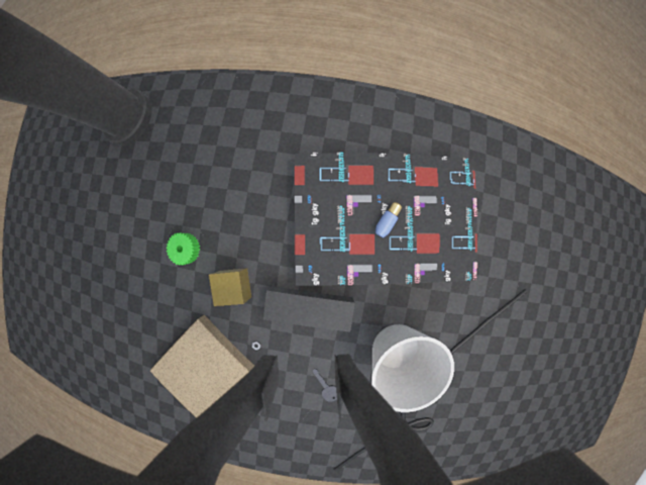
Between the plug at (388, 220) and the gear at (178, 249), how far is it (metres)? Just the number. 0.261
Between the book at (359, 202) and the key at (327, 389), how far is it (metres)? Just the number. 0.247
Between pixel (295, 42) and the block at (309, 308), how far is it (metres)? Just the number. 1.180
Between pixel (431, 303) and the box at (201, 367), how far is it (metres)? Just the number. 0.315
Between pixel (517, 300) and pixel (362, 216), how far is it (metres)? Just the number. 0.261
